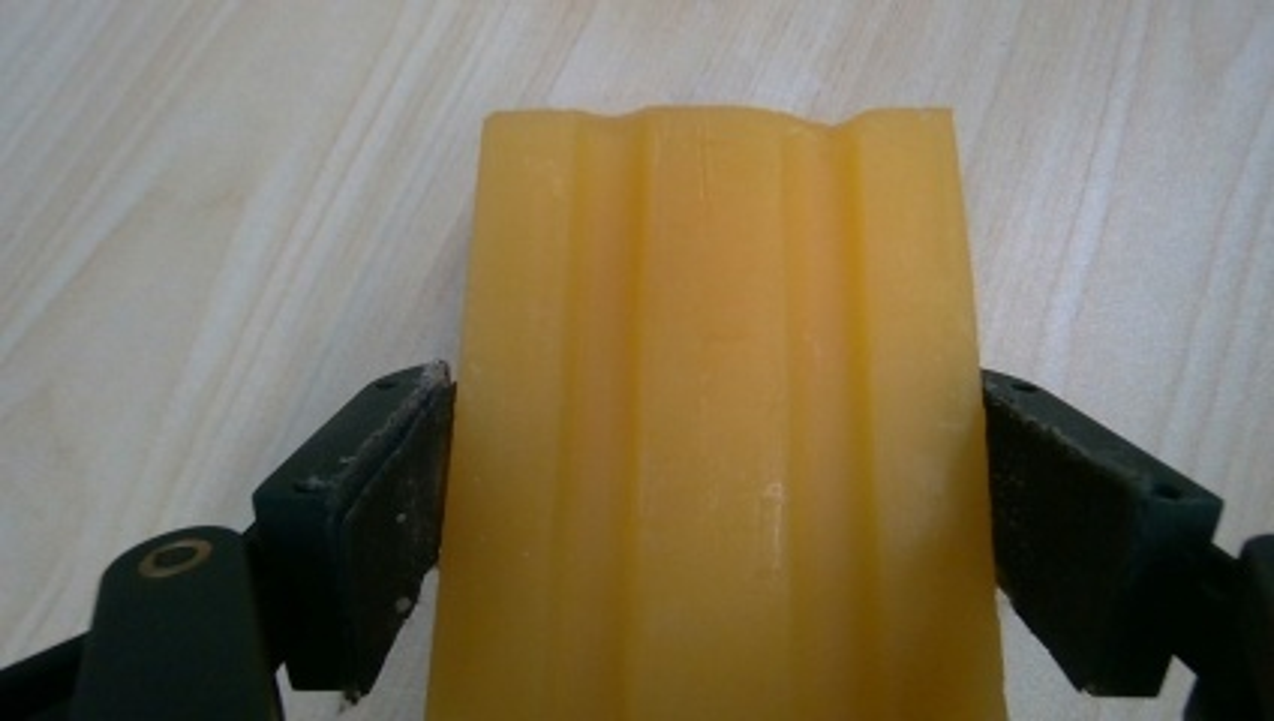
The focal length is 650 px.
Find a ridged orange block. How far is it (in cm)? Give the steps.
Location: (719, 533)
Endpoints: (458, 414), (981, 414)
Span in pixels = 981 − 458 = 523 px
Physical span ≈ 6.3 cm
Depth = focal length × physical span ÷ span in pixels = 650 × 6.3 ÷ 523 = 7.8 cm
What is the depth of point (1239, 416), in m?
0.113
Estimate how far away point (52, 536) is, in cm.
12.1
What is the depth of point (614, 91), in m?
0.134
